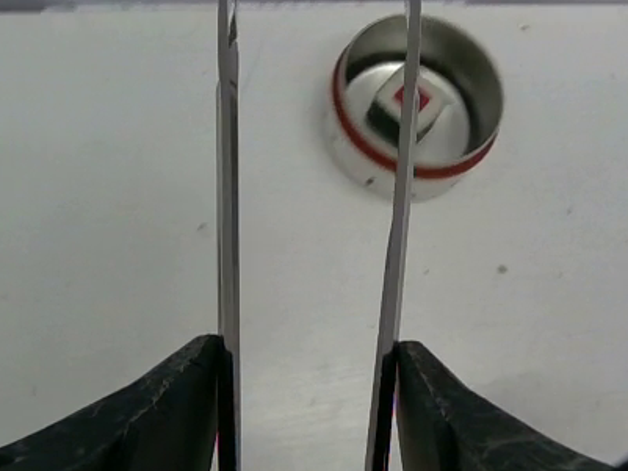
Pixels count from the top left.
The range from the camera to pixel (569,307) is 0.42 metres.
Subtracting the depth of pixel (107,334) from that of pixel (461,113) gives 0.07 metres.
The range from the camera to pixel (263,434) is 0.37 metres.
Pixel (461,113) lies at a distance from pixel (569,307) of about 0.16 metres.
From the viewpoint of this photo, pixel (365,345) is 0.39 metres away.
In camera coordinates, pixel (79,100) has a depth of 0.42 metres.
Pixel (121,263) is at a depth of 0.39 metres.
